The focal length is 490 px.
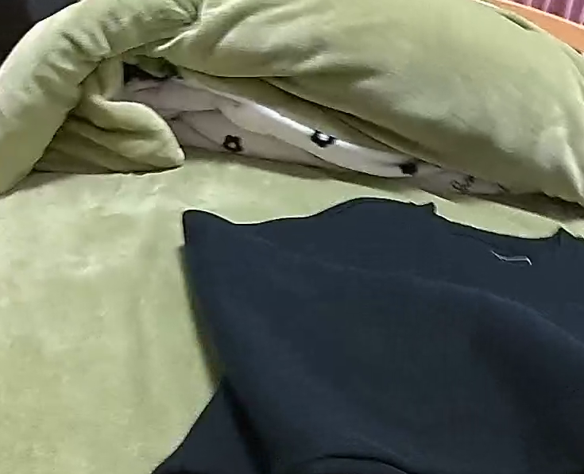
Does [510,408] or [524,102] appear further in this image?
[524,102]

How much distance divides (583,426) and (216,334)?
0.727ft

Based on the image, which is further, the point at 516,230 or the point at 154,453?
the point at 516,230

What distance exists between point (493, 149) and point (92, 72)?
0.437m

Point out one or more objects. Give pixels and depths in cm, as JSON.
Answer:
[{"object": "rolled green quilt", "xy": [350, 52], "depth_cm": 47.0}, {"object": "dark navy sweater", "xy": [469, 370], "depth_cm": 28.8}]

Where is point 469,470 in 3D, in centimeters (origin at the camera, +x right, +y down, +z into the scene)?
(9.5, 11.9, 22.4)

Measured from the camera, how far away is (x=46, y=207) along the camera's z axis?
47.3 cm

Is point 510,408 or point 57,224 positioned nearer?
point 510,408

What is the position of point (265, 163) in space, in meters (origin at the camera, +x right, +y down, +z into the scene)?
(-0.031, -0.088, 0.580)

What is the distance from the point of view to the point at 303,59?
47.9 cm

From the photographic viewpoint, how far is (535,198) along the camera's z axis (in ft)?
1.836

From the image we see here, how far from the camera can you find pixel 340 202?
50.2 cm

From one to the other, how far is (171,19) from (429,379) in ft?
1.451

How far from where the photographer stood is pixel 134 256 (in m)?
0.393

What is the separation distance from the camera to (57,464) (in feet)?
0.713

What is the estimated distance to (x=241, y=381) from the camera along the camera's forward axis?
24.9cm

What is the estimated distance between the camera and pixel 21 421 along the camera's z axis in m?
0.240

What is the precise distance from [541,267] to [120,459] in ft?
1.315
